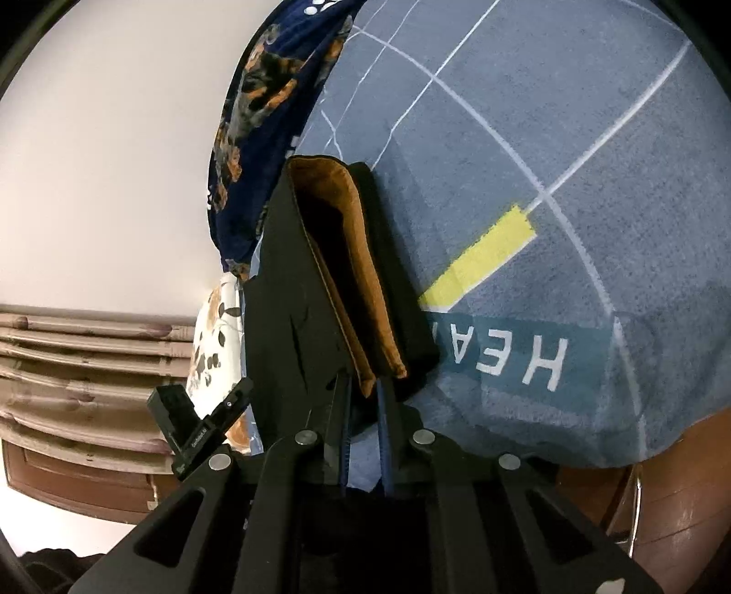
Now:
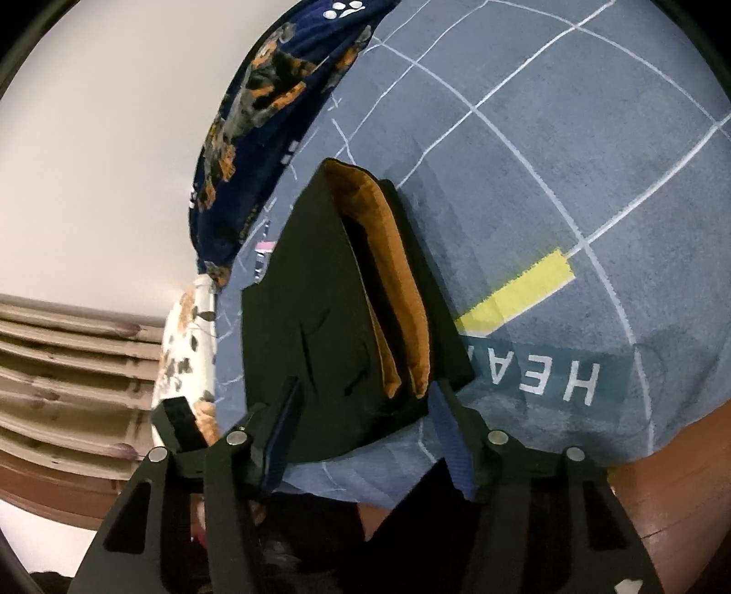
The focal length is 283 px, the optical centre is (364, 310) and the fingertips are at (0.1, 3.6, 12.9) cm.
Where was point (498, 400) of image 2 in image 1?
[458, 382]
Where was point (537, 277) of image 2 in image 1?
[495, 240]
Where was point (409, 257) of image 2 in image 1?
[370, 237]
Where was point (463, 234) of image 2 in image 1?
[425, 205]
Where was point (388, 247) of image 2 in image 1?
[354, 230]
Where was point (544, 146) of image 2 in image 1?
[500, 99]
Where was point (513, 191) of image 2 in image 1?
[471, 153]
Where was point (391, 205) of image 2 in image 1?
[359, 188]
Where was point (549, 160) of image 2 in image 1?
[506, 112]
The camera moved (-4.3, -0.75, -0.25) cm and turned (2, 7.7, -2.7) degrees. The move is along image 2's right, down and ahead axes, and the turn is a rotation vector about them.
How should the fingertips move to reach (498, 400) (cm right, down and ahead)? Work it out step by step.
Same point in image 1: (458, 382)
Lens distortion: too large to triangulate
Estimated depth ≈ 12.5 cm
Right of the camera ≈ 6.7 cm
Down from the camera ≈ 4.5 cm
Offset = (right, down, depth) - fingertips = (6.7, 4.5, 12.5) - (0.1, 3.6, 12.9) = (6.6, 0.9, -0.4) cm
Between the fingers? no
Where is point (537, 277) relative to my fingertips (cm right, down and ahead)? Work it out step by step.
Same point in image 1: (495, 240)
Lens distortion: too large to triangulate
Estimated depth ≈ 12.1 cm
Right of the camera ≈ 8.6 cm
Down from the camera ≈ -1.7 cm
Offset = (right, down, depth) - fingertips = (8.6, -1.7, 12.1) - (0.1, 3.6, 12.9) = (8.5, -5.3, -0.8) cm
Between the fingers? no
